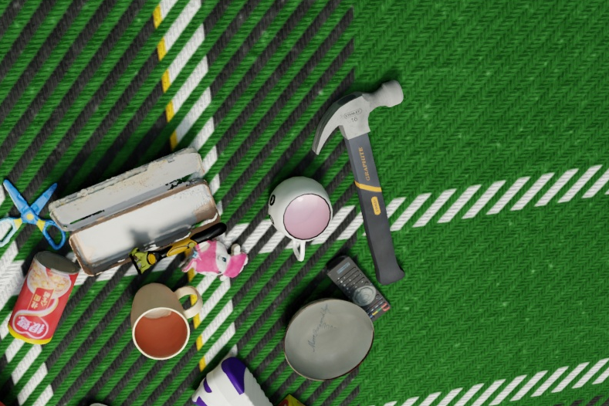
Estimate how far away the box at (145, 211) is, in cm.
99.1
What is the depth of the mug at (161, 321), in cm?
104.2
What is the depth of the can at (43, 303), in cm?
101.7
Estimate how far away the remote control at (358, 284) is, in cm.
113.7
